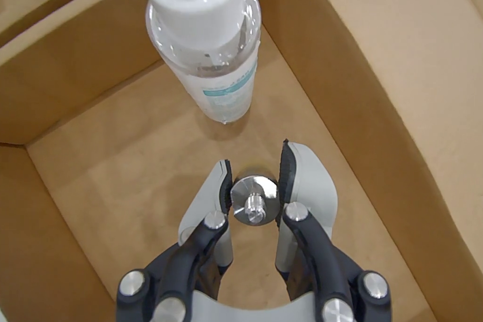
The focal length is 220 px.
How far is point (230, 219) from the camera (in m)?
0.166
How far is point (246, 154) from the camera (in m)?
0.168
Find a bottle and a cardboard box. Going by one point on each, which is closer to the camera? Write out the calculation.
Bottle: at (203, 12), depth ≈ 5.6 cm
Cardboard box: at (387, 67), depth ≈ 11.0 cm
Depths: 5.6 < 11.0
Closer to the camera: bottle
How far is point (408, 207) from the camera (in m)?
0.136
